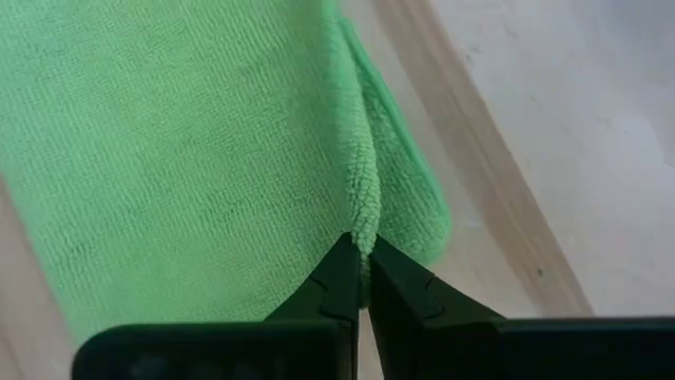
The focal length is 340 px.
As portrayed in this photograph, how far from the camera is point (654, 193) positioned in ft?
0.38

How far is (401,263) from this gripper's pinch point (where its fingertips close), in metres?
0.03

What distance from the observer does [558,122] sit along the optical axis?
119 mm

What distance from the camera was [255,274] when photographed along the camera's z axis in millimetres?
133

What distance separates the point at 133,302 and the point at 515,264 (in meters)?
0.15

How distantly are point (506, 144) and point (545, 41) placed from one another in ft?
0.12

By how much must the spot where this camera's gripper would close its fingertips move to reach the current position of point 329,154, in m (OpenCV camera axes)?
(-0.013, -0.031, 0.018)

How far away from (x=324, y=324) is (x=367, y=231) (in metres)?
0.07

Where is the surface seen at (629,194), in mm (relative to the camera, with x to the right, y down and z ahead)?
(101, 2, 117)

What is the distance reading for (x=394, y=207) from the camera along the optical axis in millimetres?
123

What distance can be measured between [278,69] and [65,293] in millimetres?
129

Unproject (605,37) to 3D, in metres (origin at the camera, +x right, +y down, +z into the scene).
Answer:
(0.092, -0.052, 0.116)

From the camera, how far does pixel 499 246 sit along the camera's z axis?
0.403 feet

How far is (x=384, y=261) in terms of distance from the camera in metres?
0.09

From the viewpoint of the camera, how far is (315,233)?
0.13 metres

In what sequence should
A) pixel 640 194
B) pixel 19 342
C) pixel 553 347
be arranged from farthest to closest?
pixel 19 342 > pixel 640 194 > pixel 553 347

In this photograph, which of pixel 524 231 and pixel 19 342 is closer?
pixel 524 231

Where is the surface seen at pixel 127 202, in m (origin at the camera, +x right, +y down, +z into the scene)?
(-0.084, 0.005, 0.137)

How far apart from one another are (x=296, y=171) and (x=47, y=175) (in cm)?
10.4

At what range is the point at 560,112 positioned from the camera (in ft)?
0.39

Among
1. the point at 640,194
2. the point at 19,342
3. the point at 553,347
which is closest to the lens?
the point at 553,347

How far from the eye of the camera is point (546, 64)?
0.12 metres

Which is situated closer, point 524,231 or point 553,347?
point 553,347

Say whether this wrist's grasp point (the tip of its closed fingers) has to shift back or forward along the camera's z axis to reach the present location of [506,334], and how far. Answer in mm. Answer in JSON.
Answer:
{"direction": "back", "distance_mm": 72}

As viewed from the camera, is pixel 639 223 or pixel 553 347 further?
pixel 639 223

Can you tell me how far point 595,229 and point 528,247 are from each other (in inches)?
0.90

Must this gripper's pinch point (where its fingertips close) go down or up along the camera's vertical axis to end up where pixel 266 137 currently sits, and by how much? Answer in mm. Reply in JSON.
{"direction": "up", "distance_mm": 38}
